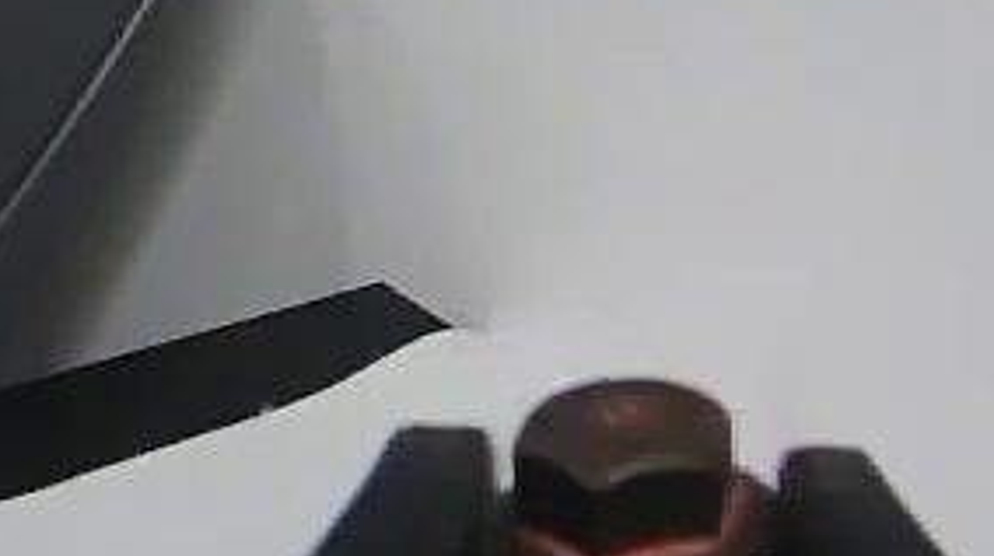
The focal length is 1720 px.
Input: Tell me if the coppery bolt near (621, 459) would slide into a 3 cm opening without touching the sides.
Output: yes
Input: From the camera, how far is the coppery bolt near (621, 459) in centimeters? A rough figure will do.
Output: 11 cm
